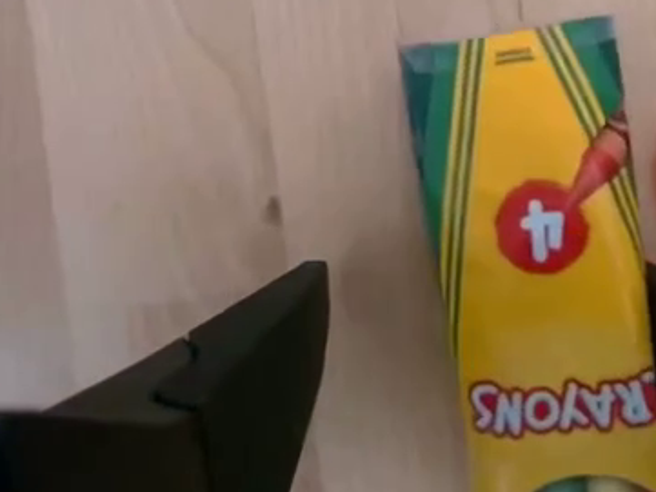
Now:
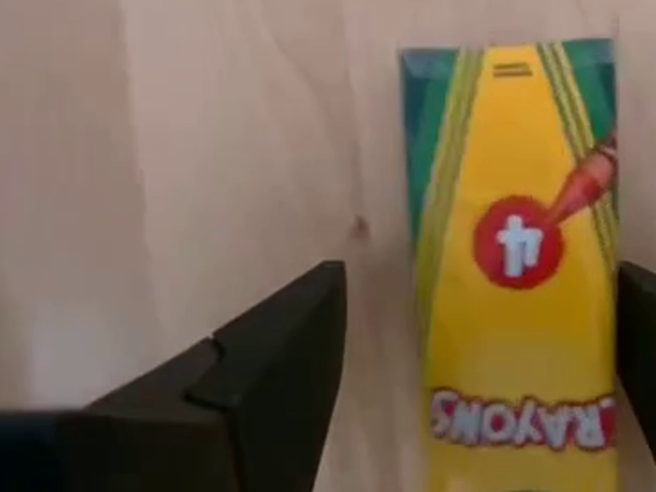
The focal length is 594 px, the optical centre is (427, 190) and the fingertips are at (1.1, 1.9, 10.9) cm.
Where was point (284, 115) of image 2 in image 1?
[197, 105]
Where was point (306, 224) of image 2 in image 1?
[220, 211]
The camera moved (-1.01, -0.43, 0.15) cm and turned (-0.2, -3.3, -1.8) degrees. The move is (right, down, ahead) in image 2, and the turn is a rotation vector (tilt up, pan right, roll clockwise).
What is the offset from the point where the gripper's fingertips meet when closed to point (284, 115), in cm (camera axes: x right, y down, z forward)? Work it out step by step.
Same point in image 1: (197, 105)
Lens distortion: small
Corrected for the turn = (197, 105) rotated by (0.2, 3.3, 1.8) degrees = (238, 98)
Parallax in x = 238 - 284 = -46 px
Pixels from centre = 238 - 427 = -189 px
Depth = (focal length * move right - pixels from centre * move ahead) / parallax = (594 * (-1.01) - (-189) * 0.15) / (-46) = (-599.94 - (-28.35)) / (-46) = -571.59 / (-46) = 12.4 cm
Right of the camera = (x - centre x) * depth / focal length = (284 - 427) * 12.4 / 594 = -3.0 cm
Down from the camera = (y - centre y) * depth / focal length = (115 - 190) * 12.4 / 594 = -1.6 cm
From the fingertips = (right, down, depth) - fingertips = (-3.0, -1.6, 12.4) - (1.1, 1.9, 10.9) = (-4.1, -3.5, 1.5) cm
Between the fingers? no
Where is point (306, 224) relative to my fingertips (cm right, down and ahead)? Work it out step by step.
Same point in image 1: (220, 211)
Lens distortion: small
Corrected for the turn = (220, 211) rotated by (0.2, 3.3, 1.8) degrees = (257, 203)
Parallax in x = 257 - 306 = -49 px
Pixels from centre = 257 - 427 = -170 px
Depth = (focal length * move right - pixels from centre * move ahead) / parallax = (594 * (-1.01) - (-170) * 0.15) / (-49) = (-599.94 - (-25.5)) / (-49) = -574.44 / (-49) = 11.7 cm
Right of the camera = (x - centre x) * depth / focal length = (306 - 427) * 11.7 / 594 = -2.4 cm
Down from the camera = (y - centre y) * depth / focal length = (224 - 190) * 11.7 / 594 = 0.7 cm
From the fingertips = (right, down, depth) - fingertips = (-2.4, 0.7, 11.7) - (1.1, 1.9, 10.9) = (-3.5, -1.2, 0.8) cm
Between the fingers? maybe
